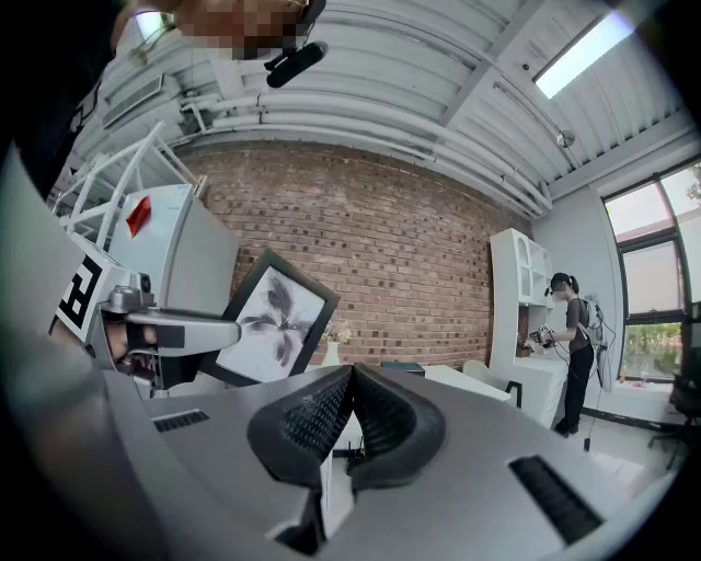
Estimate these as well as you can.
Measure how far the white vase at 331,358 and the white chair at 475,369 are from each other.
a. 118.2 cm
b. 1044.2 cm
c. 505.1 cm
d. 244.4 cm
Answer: a
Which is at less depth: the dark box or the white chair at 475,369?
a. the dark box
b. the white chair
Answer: a
